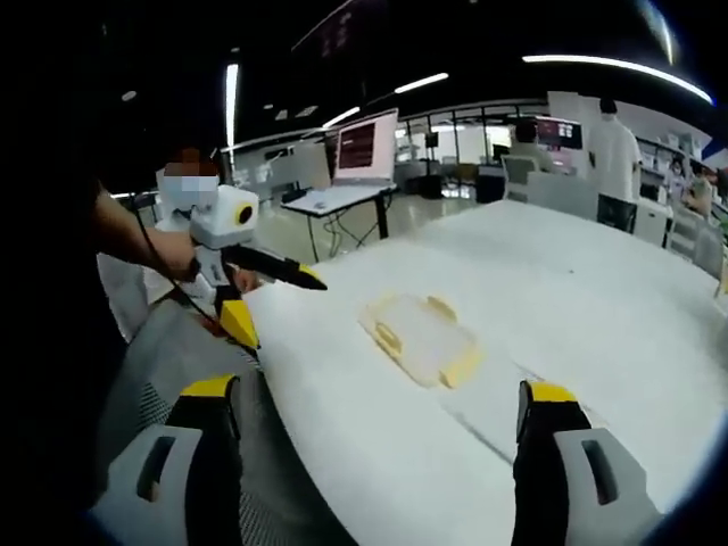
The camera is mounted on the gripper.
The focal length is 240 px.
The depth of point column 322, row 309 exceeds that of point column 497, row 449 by 26.6 centimeters.
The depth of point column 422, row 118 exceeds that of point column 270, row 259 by 431.5 centimeters.
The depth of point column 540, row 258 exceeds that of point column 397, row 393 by 22.4 centimeters.
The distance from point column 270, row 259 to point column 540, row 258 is 56.8 centimeters.
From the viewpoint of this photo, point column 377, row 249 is 65.2 centimeters away.
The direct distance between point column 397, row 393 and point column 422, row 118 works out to 585.6 centimeters.
